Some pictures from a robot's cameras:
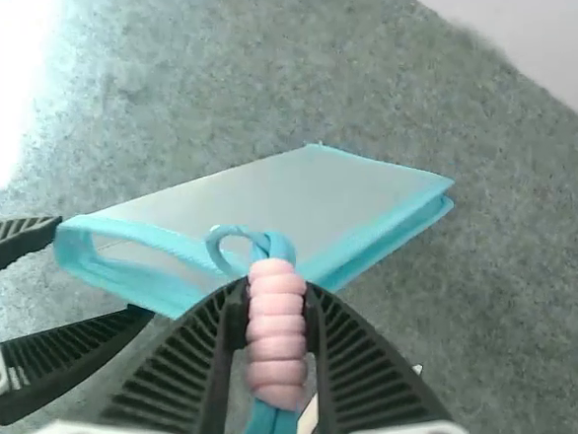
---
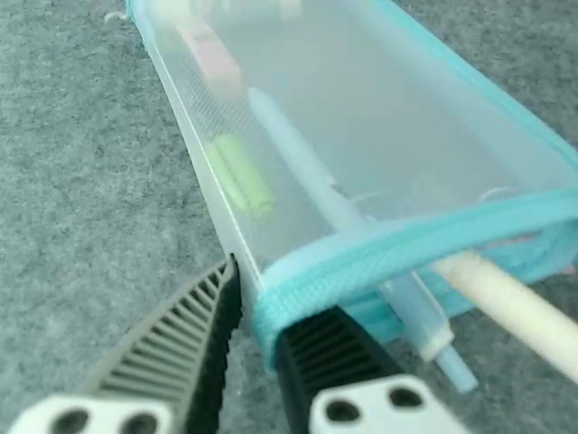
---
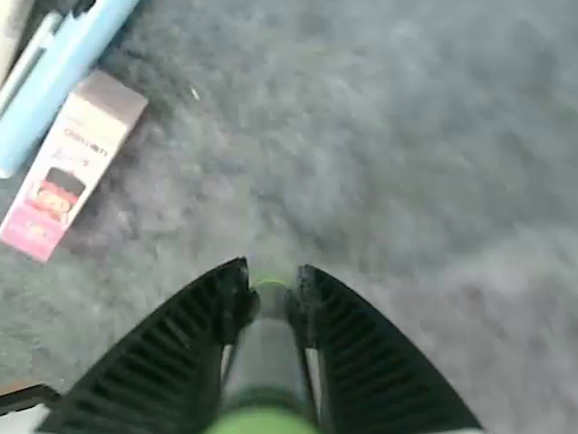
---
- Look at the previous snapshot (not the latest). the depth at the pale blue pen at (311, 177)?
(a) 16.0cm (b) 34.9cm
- a
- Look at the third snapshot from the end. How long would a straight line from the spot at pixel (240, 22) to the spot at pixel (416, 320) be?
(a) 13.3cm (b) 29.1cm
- b
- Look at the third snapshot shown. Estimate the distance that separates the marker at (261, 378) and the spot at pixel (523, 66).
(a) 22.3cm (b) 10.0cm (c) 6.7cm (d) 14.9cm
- b
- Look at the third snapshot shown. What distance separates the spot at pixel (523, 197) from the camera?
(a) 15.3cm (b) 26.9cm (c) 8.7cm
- a
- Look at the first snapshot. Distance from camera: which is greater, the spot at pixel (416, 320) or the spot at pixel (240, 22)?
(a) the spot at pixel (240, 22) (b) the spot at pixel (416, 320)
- a
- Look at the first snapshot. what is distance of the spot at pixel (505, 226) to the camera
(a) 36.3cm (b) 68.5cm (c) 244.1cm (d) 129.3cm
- a
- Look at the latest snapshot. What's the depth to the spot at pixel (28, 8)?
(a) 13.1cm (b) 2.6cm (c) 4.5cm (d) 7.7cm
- a
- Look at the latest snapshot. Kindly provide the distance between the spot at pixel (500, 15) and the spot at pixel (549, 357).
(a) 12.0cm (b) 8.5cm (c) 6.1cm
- a
